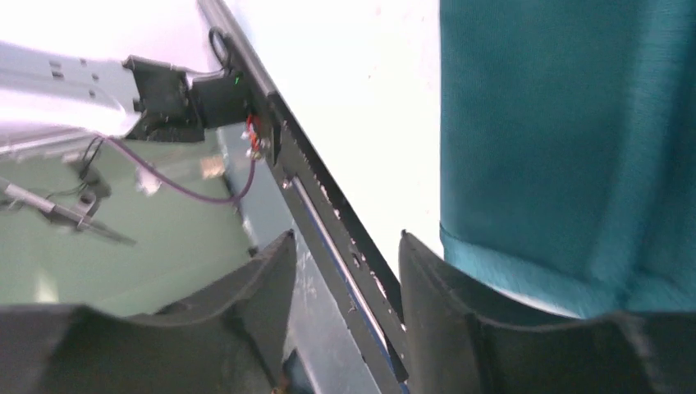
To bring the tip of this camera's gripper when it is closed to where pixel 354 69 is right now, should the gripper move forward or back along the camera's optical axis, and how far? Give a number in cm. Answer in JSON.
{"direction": "forward", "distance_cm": 6.9}

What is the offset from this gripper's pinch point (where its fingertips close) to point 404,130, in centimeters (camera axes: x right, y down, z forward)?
(3.0, -5.3, 4.2)

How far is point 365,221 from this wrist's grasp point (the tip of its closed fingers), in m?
0.122

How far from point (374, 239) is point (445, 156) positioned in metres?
0.123

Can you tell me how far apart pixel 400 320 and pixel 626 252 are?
184 mm

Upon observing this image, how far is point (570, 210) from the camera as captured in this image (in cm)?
11.5

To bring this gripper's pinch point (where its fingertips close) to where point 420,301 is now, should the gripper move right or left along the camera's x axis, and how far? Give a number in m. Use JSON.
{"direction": "right", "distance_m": 0.022}

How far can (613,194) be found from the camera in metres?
0.103

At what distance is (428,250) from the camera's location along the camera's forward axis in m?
0.118

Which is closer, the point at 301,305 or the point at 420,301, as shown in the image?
the point at 420,301

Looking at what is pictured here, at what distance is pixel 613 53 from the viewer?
92 mm

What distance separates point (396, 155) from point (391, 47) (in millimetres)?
59

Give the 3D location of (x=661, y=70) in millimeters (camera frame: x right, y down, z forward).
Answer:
(75, -31, 85)

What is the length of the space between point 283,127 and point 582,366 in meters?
0.366

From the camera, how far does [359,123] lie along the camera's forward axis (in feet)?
0.765

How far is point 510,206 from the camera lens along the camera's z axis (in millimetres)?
132

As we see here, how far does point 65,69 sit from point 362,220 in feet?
0.969

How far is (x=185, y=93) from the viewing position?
40.1 cm

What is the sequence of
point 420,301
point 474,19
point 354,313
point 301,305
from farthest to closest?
point 301,305 → point 354,313 → point 474,19 → point 420,301

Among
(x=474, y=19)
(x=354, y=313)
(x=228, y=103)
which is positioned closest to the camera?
(x=474, y=19)

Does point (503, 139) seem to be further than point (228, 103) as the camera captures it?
No

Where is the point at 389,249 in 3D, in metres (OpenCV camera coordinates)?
(0.027, 0.037, 0.249)

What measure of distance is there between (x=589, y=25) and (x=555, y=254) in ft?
0.238

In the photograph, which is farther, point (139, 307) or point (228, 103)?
point (139, 307)

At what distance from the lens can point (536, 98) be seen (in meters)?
0.116

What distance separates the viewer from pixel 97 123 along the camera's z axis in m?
0.342

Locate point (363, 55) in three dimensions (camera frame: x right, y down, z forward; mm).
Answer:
(7, -82, 205)
